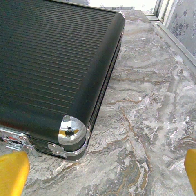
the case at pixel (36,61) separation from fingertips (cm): 10.8
